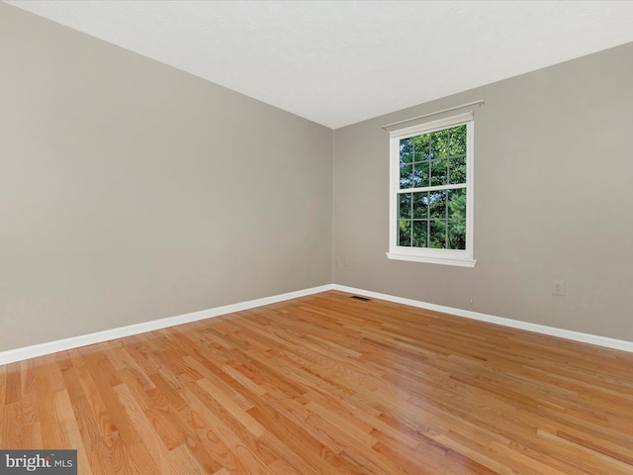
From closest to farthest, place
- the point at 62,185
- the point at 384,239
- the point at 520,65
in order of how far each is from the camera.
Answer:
the point at 62,185 → the point at 520,65 → the point at 384,239

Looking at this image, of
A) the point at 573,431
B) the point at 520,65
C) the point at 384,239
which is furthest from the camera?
the point at 384,239

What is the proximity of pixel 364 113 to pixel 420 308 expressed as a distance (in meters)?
2.79

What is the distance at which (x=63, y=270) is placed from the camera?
2.38 meters

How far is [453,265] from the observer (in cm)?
344

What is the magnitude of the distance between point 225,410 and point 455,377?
153 centimetres

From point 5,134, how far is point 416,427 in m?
3.41

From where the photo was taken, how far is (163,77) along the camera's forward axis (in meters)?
2.89

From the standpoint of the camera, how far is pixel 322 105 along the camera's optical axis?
3818 mm

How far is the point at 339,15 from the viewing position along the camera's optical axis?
7.15ft

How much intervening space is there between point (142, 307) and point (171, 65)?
2467 mm

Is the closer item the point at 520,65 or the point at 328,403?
the point at 328,403

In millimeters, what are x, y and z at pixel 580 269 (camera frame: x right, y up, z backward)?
(2480, -302, -2678)

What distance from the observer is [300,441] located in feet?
4.50

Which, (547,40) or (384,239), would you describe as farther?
(384,239)

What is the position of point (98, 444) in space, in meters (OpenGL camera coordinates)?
(-1.02, -0.97, -1.34)

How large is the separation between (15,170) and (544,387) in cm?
408

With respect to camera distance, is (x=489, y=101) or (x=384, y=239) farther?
(x=384, y=239)

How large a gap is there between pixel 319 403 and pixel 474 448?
80 cm

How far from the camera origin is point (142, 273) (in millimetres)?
2795

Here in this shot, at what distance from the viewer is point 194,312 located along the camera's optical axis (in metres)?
3.15

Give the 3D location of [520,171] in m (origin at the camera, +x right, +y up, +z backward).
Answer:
(2.14, 0.69, -2.98)

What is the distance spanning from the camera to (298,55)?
270cm
